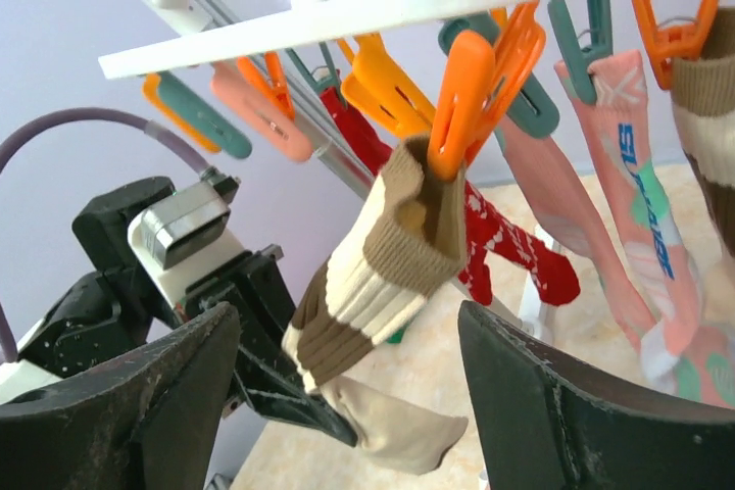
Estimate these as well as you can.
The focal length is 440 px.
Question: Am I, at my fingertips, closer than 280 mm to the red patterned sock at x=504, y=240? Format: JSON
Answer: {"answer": true}

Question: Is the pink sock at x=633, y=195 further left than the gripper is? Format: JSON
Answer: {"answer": false}

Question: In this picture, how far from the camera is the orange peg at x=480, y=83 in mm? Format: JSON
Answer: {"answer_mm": 122}

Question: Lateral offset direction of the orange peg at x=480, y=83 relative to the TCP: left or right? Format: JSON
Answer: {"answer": "right"}

